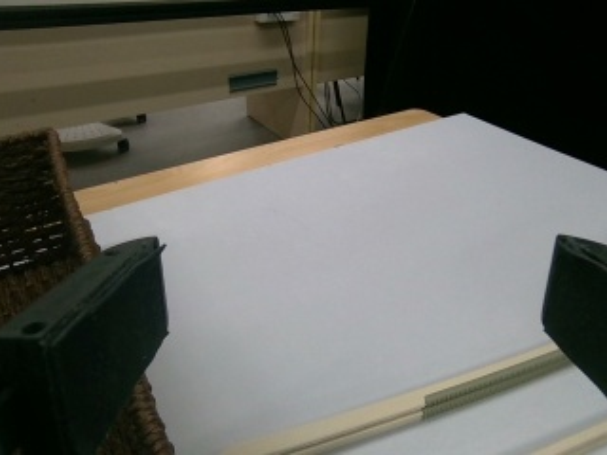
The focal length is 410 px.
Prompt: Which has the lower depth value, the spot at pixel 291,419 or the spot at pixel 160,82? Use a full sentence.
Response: Looking at the spot at pixel 291,419 and the spot at pixel 160,82, what sits nearer the lens is the spot at pixel 291,419.

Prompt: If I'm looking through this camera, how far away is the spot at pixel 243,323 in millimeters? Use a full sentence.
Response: The spot at pixel 243,323 appears at a camera distance of 323mm.

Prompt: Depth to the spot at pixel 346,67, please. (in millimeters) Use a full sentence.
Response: From the viewpoint of this photo, the spot at pixel 346,67 is 1818mm away.

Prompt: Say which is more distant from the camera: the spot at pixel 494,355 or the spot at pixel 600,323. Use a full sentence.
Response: Comparing the spot at pixel 600,323 and the spot at pixel 494,355, the more distant object is the spot at pixel 494,355.

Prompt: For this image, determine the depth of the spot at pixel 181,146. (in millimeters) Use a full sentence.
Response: In camera coordinates, the spot at pixel 181,146 has a depth of 1942mm.

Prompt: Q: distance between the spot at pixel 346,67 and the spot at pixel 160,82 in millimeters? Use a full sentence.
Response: Going straight from the spot at pixel 346,67 to the spot at pixel 160,82 covers 809mm.

